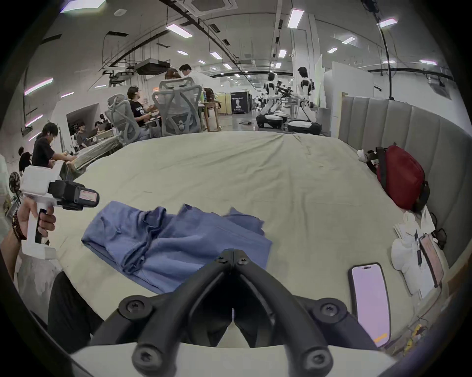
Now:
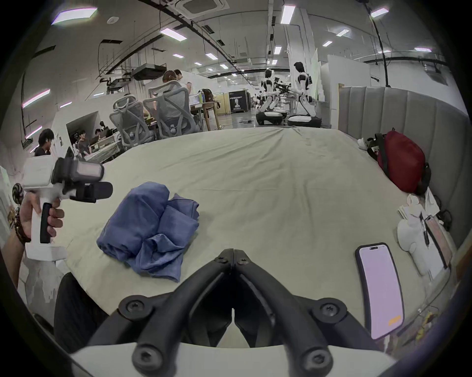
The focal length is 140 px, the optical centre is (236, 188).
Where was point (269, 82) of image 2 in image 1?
[271, 85]
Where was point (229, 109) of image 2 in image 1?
[230, 110]
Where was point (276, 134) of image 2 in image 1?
[276, 140]
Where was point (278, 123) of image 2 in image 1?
[278, 126]
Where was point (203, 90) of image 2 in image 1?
[205, 90]
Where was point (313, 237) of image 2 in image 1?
[308, 253]
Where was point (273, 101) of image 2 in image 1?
[274, 105]
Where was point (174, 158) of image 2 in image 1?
[171, 159]
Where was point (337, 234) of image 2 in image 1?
[332, 250]
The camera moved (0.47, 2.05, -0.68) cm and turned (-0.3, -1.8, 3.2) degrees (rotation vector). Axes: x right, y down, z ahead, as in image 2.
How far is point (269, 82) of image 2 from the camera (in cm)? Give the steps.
Match in image 1: (271, 85)
Lens distortion: too large to triangulate
Estimated depth ≈ 278.4 cm
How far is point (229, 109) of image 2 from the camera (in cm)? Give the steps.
Match in image 1: (230, 110)
Lens distortion: too large to triangulate
Estimated depth ≈ 684.0 cm
